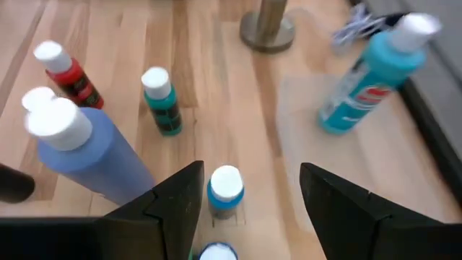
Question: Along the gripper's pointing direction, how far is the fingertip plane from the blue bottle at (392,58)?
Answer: 12.6 centimetres along the approach axis.

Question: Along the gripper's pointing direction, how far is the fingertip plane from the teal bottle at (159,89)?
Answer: 13.8 centimetres along the approach axis.

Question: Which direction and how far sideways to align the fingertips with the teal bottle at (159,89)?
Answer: 8.3 centimetres left, more or less.

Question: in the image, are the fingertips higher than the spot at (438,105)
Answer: No.

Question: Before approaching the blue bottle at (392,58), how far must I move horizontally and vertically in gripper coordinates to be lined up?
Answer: Move the gripper 13.5 centimetres right and 4.4 centimetres up.

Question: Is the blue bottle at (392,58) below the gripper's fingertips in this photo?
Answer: No.

